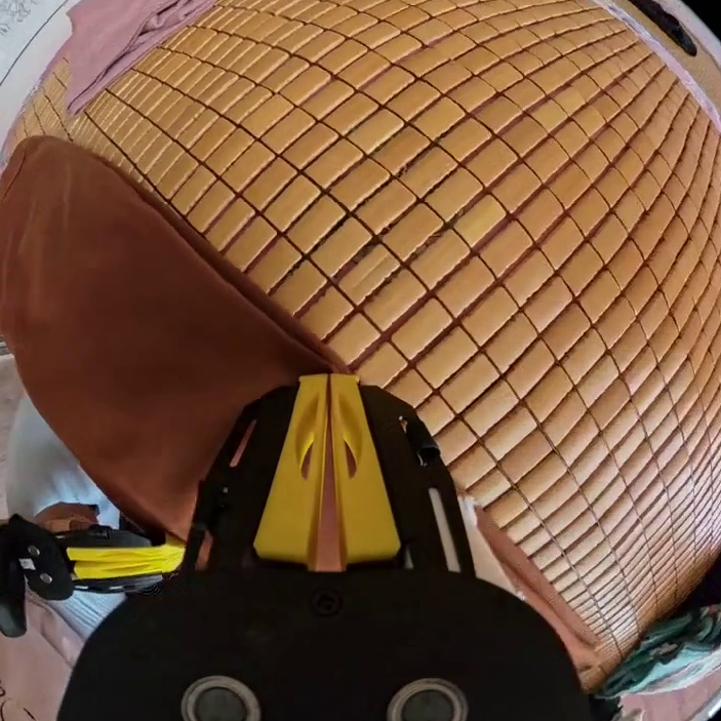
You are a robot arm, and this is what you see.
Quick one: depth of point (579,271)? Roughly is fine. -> 15 centimeters.
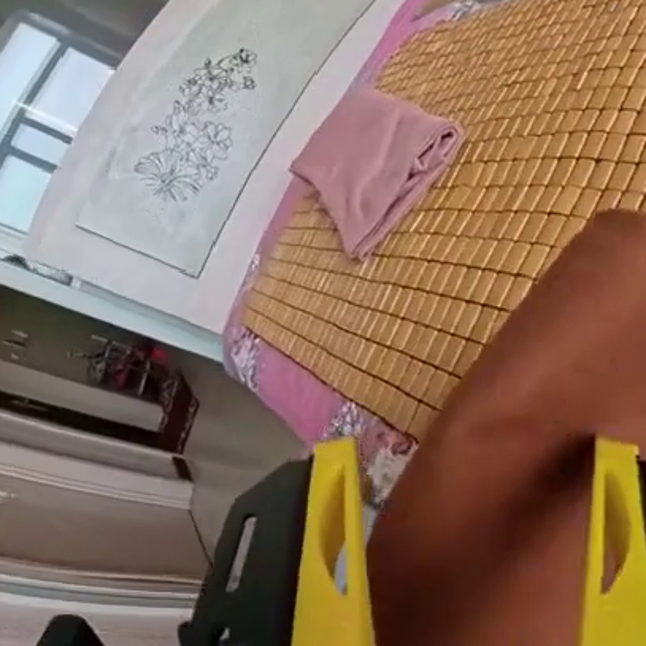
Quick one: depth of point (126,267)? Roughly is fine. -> 104 centimeters.
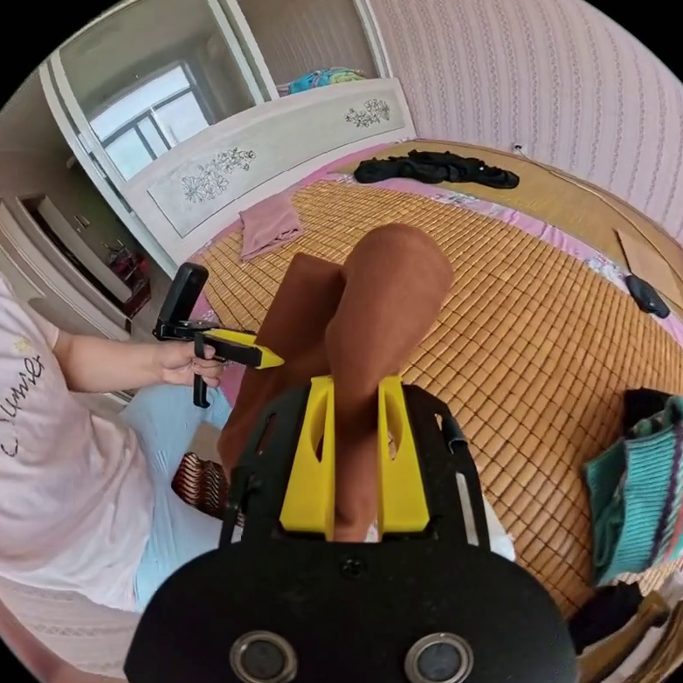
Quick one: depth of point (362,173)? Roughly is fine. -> 105 centimeters.
